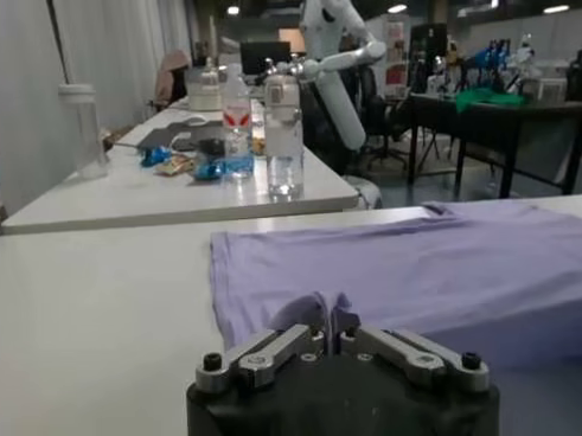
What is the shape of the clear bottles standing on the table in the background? They are upright and roughly cylindrical.
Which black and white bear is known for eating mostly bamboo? The giant panda eats mostly bamboo.
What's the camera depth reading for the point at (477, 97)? 257 cm.
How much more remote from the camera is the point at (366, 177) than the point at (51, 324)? 327 cm.
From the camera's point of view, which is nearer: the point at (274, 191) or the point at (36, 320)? The point at (36, 320).
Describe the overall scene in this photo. A robot gripper is pinching a piece of lavender fabric lying on a white table. Behind it, another white table holds bottles and assorted small items. The background looks like a workshop or lab, with a white robot arm, dark tables and ceiling lights.
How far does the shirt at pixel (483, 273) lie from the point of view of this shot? 43 cm.
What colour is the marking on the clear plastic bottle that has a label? Red
